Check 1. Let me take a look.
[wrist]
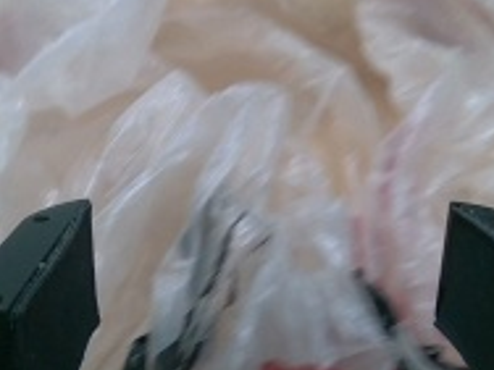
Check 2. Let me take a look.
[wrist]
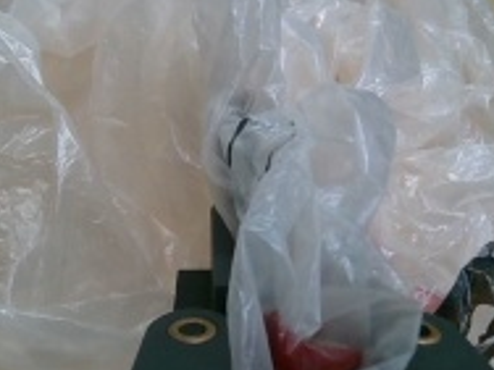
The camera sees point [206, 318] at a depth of 3.1 inches.
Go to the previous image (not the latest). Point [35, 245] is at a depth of 3.2 inches.
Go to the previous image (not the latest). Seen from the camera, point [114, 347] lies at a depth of 5.6 inches.
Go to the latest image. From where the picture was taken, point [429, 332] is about 3.1 inches away.
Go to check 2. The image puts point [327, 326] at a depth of 3.0 inches.
